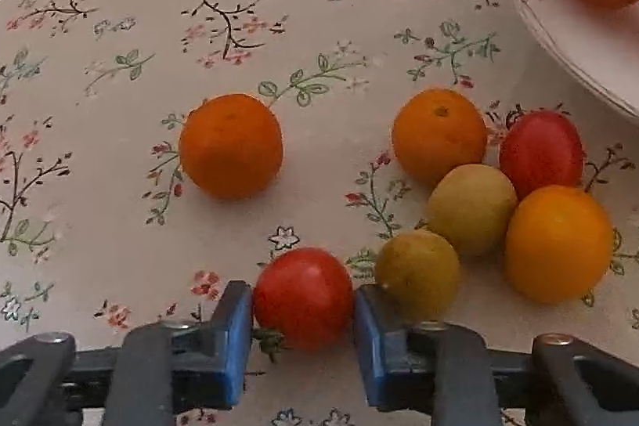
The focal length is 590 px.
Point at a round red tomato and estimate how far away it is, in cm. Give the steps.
Position in the image: (303, 295)
Edges: (265, 266), (347, 330)
Apparent size = √((347 - 265)² + (330 - 266)²) = 104 px
Real size ≈ 2.5 cm
Distance = focal length · real size / apparent size = 590 · 2.5 / 104 = 14.2 cm
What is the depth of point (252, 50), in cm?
25.0
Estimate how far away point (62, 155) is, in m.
0.234
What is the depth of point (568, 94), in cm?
20.2
